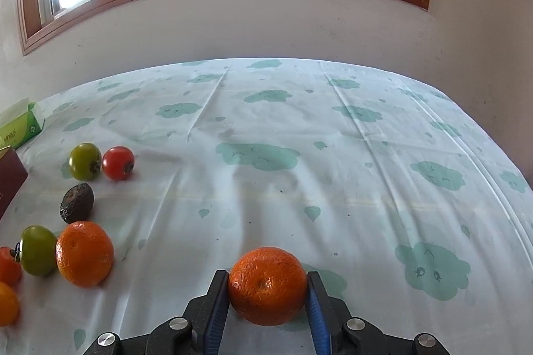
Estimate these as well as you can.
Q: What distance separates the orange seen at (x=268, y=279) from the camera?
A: 0.103 m
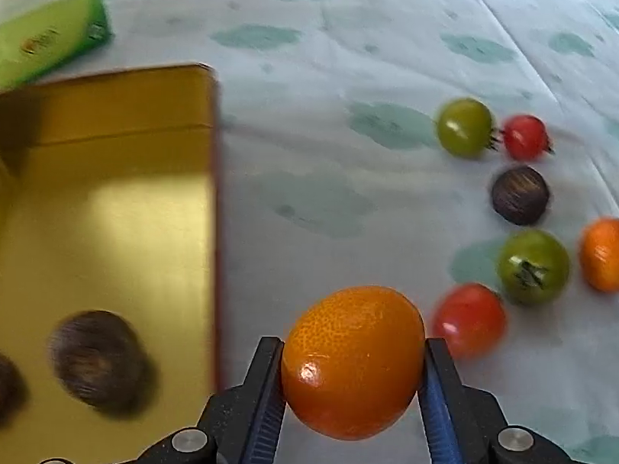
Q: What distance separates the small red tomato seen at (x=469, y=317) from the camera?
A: 0.191 m
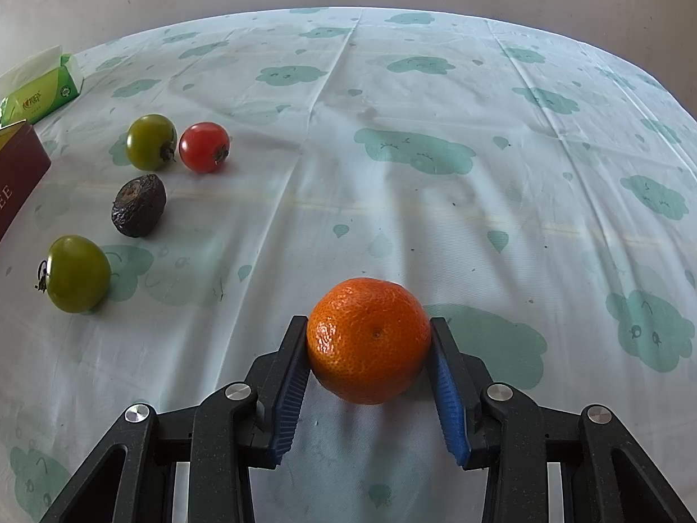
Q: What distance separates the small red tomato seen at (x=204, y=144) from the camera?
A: 0.175 m
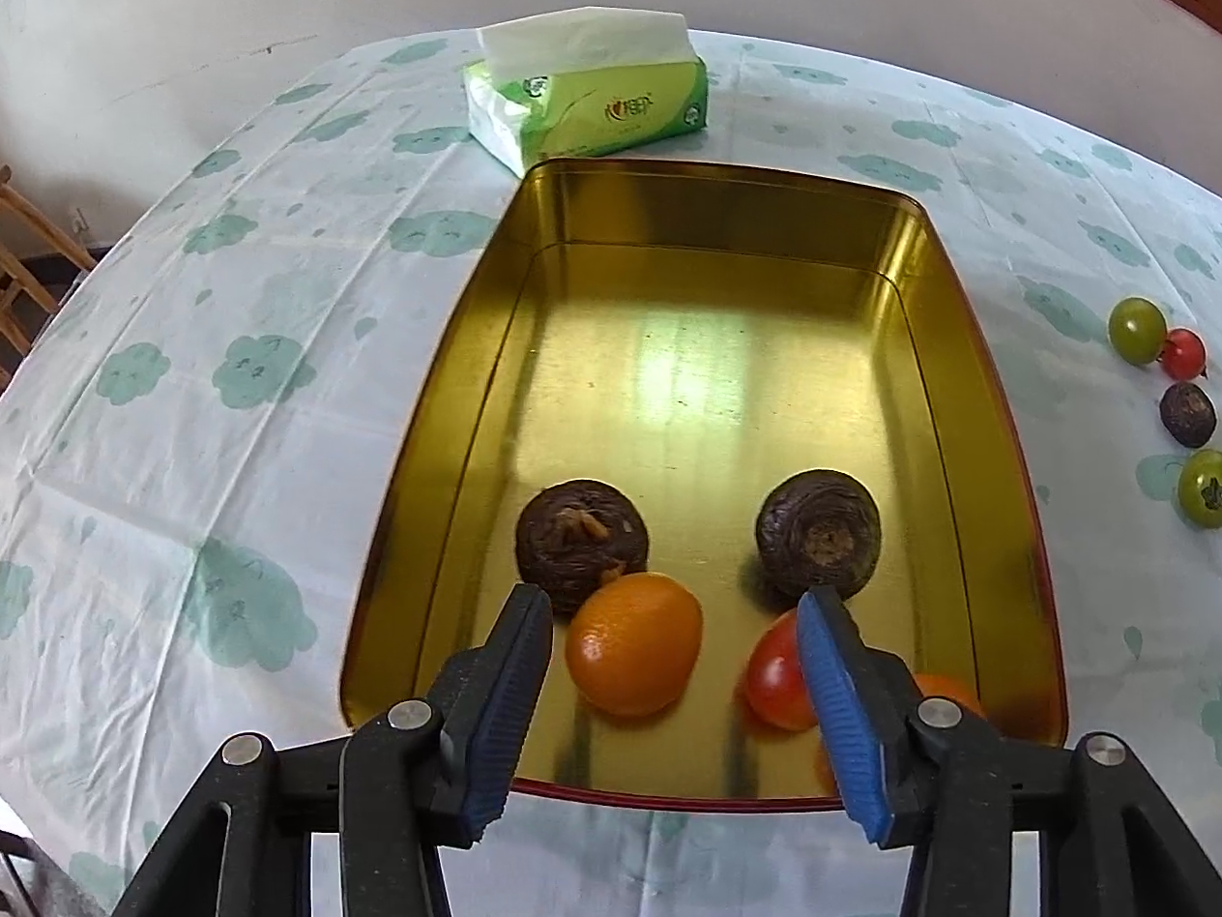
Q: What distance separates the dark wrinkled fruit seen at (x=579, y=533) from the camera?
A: 0.161 m
